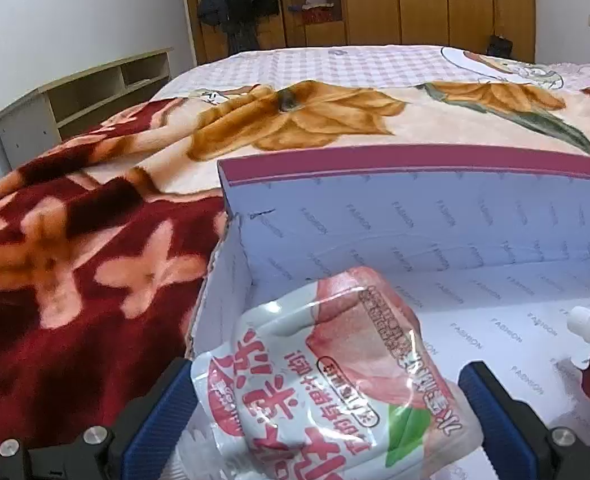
Operator: How far off is point (97, 56) from whoever took this picture? Reply in plain English.
Robot: The depth of point (97, 56) is 159.8 cm.
Operator: Determine the distance from point (80, 92) to point (205, 301). Reply in plain English.
Robot: Taking depth into account, point (80, 92) and point (205, 301) are 156.0 cm apart.
Operator: If you measured from the camera, would point (379, 235) or point (205, 301) be closer? Reply in plain English.
Robot: Between point (379, 235) and point (205, 301), the one more in the foreground is point (205, 301).
Operator: Give me the range from the camera to point (109, 8). Reply in plain English.
Robot: In camera coordinates, point (109, 8) has a depth of 160.2 cm.
Operator: How far does point (515, 369) lie from the point of view of this shot? Reply in plain English.
Robot: Point (515, 369) appears at a camera distance of 14.7 cm.
Operator: In this picture, how far from the camera is point (191, 439)? Reply in plain English.
Robot: Point (191, 439) sits 9.1 cm from the camera.
Operator: I'd like the distance from the camera to point (80, 92). Reply in plain English.
Robot: Point (80, 92) is at a depth of 121.4 cm.
